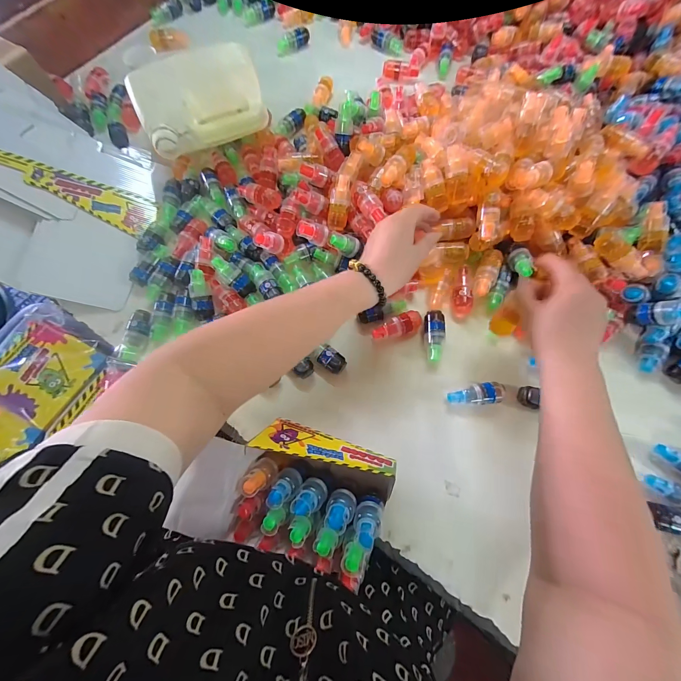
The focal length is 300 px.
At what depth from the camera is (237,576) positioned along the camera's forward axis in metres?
0.23

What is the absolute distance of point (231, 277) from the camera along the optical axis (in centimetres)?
45.0

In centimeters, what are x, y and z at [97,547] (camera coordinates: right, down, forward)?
(-12.5, 10.7, 15.4)

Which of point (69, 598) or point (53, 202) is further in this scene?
point (53, 202)

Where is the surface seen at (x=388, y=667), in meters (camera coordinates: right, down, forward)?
(0.035, 0.235, 0.215)

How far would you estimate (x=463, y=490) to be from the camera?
395mm

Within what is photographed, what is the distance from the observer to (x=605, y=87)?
0.59 m

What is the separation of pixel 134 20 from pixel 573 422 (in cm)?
114.2

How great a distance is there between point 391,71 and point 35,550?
0.88 m

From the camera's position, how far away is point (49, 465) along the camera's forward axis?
161 mm

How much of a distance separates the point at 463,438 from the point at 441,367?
102 millimetres

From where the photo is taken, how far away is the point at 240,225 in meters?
0.51

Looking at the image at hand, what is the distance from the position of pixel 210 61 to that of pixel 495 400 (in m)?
0.63

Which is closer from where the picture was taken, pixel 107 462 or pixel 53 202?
pixel 107 462

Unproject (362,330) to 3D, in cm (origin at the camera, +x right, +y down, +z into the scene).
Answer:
(3.4, -1.5, 45.5)

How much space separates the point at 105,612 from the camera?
15.0cm

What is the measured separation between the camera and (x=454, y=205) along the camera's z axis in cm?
45.6

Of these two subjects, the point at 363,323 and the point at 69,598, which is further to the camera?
the point at 363,323

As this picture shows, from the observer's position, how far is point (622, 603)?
0.21m

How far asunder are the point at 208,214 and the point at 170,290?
0.15 m

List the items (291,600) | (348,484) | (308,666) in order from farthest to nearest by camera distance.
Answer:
1. (348,484)
2. (291,600)
3. (308,666)

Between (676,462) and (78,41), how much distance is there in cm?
128.7

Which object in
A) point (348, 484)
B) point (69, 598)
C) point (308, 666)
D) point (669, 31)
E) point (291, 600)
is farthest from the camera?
point (669, 31)
